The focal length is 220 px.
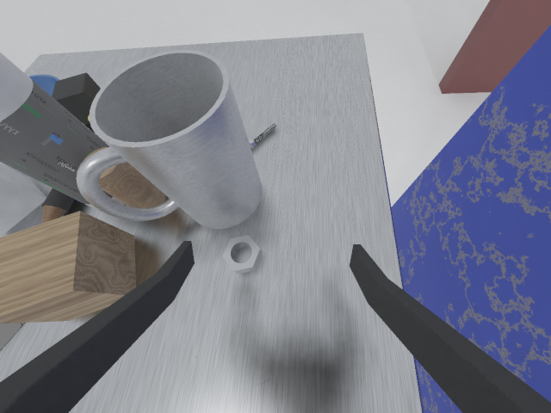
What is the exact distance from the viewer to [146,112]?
0.479 feet

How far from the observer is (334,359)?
14.3cm

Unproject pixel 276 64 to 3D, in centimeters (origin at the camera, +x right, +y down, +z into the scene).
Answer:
(0.2, -18.9, 28.8)

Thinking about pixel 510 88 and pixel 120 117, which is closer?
pixel 120 117

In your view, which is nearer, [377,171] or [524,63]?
[377,171]

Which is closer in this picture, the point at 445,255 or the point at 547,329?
the point at 547,329

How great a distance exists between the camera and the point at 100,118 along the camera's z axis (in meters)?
0.113

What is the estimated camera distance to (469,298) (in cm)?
40.6

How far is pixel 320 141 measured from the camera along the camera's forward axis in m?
0.224

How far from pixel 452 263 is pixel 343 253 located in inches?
17.05

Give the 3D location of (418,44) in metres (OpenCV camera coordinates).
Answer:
(1.064, -1.205, 1.607)

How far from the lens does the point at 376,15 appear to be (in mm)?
1834

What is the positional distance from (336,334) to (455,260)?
443 millimetres

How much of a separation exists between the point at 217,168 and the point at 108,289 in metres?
0.117

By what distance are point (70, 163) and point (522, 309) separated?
556 millimetres

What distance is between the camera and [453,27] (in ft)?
5.429

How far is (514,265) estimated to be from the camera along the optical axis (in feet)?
1.057
